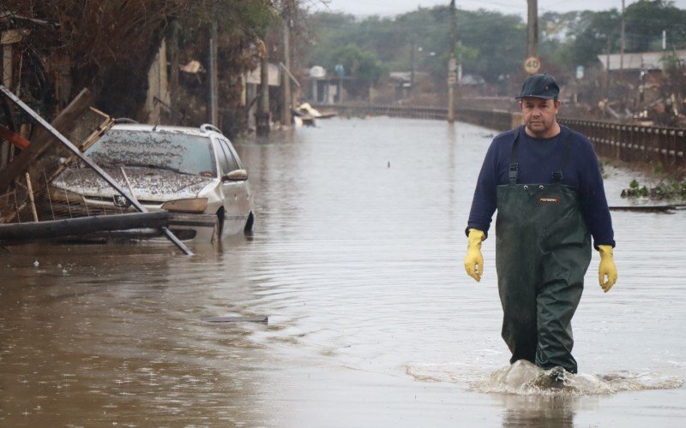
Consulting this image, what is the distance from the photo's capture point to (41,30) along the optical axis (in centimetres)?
1848

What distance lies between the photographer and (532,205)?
769 centimetres

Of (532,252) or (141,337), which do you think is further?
(141,337)

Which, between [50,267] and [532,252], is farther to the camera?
[50,267]

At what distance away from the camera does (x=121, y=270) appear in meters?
13.6

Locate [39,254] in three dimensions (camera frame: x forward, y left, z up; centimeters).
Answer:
(1502, 330, -44)

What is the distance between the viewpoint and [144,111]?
2872 centimetres

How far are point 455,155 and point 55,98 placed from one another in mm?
25114

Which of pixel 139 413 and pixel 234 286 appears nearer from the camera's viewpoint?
pixel 139 413

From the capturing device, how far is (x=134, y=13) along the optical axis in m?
20.8

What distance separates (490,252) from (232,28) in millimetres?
14461

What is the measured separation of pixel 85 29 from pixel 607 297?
1039 cm

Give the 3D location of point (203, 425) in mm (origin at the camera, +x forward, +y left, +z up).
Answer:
(6781, 682, -1039)

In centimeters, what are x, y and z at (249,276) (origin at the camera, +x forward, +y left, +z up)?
(1341, 90, -60)

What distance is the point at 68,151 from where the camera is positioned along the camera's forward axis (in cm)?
1806

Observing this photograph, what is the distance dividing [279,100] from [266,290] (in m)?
67.8

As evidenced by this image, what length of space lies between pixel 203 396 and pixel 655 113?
135ft

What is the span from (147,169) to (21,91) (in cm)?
337

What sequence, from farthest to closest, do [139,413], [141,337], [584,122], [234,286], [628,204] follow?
[584,122] > [628,204] > [234,286] > [141,337] > [139,413]

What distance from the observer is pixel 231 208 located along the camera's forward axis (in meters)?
16.7

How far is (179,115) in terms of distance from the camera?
111ft

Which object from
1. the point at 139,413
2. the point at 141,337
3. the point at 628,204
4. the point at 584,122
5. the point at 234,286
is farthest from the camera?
the point at 584,122

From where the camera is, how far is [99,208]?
1505 cm
